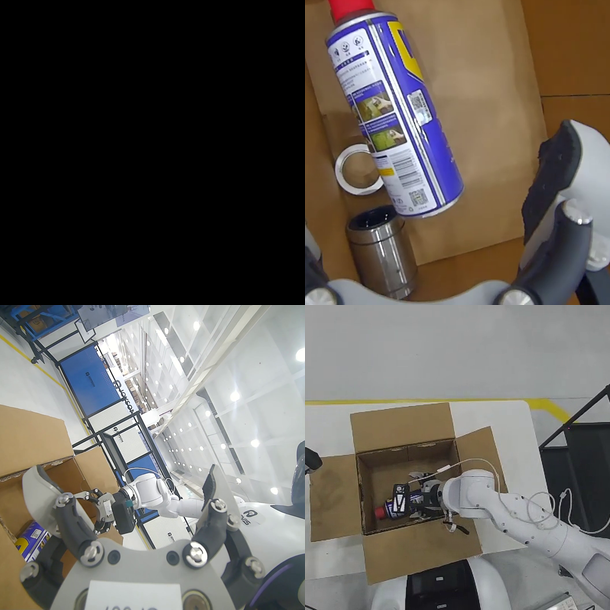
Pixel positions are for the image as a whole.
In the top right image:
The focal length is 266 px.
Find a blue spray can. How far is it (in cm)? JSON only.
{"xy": [393, 107], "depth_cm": 19.4}
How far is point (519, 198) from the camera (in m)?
0.278
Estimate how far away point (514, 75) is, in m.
0.265
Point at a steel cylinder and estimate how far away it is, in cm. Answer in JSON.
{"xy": [384, 250], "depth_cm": 21.8}
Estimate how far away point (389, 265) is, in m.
0.219
